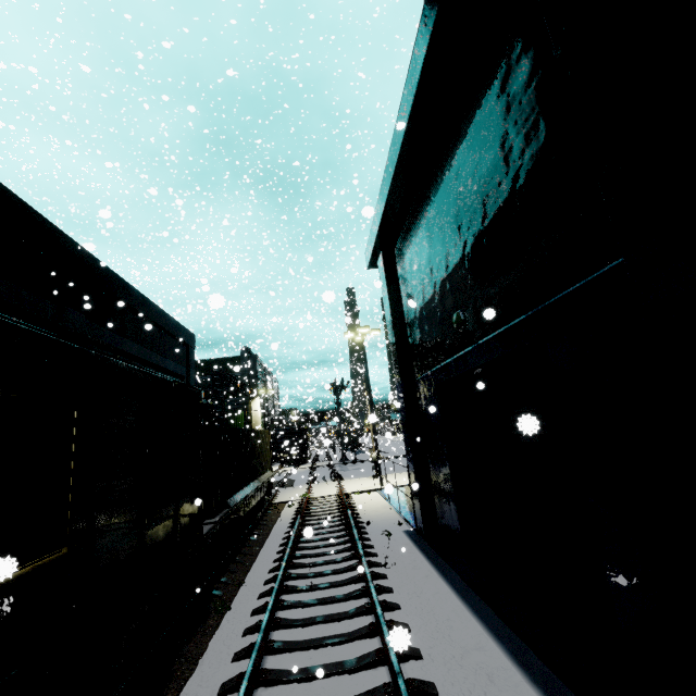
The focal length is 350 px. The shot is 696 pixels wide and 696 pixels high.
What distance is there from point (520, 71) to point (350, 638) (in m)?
9.37

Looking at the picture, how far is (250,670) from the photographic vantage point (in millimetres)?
5023

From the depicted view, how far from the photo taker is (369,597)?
23.5 ft

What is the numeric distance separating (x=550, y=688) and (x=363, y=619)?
3.16 m

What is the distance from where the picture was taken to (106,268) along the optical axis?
1380cm

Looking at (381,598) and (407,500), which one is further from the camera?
(407,500)

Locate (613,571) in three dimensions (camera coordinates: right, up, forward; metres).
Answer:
(3.25, -2.73, 4.25)

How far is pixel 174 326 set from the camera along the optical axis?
2012cm

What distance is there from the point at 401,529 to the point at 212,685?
828 centimetres

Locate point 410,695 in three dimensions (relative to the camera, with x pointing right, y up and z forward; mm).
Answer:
(809, -4493, 4500)

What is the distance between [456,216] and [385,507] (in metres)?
13.3

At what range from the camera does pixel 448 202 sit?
7977mm

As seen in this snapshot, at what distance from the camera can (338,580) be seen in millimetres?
8500

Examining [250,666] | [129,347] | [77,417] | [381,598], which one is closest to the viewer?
[77,417]

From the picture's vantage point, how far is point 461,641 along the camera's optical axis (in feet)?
19.0

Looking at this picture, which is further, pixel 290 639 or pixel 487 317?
pixel 290 639

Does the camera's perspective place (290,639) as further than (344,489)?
No

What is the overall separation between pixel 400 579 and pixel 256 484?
953 cm

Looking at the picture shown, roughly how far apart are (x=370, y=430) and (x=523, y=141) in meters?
22.6

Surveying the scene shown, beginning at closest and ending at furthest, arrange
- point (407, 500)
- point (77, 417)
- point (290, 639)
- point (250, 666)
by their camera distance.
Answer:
point (77, 417) < point (250, 666) < point (290, 639) < point (407, 500)

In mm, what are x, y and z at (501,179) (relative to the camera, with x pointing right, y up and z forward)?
(2570, 2806, 5812)

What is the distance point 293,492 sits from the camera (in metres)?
22.9

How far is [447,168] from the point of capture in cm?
786
